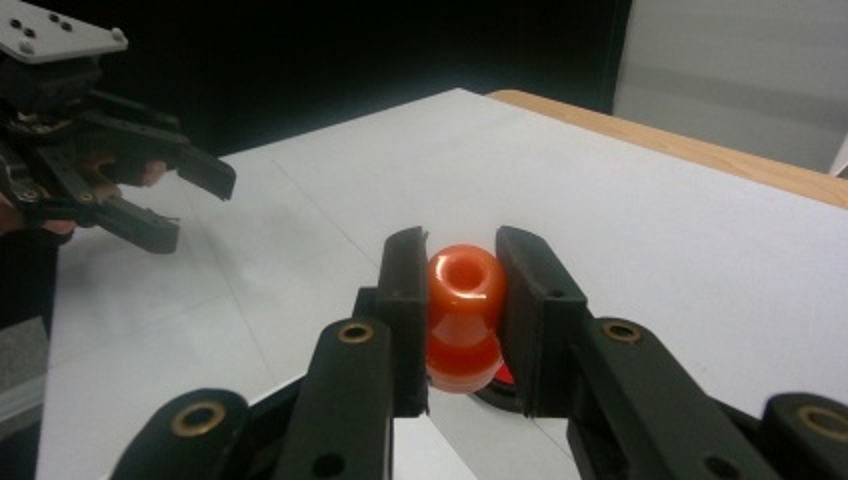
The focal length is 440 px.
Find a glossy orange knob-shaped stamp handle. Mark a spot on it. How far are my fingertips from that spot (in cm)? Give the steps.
Where the fingertips would meet: pixel (457, 264), depth ≈ 11.2 cm
Glossy orange knob-shaped stamp handle: pixel (461, 313), depth ≈ 9.0 cm
Ahead = object depth − fingertip depth = 9.0 − 11.2 = -2.2 cm
Right of the fingertips ≈ -0.1 cm
Down from the fingertips ≈ 0.9 cm
Distance = √(ahead² + right² + down²) = √((-2.2)² + (-0.1)² + 0.9²) = 2.4 cm
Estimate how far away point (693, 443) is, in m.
0.048
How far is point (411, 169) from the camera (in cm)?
43.0
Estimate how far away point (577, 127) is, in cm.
48.1
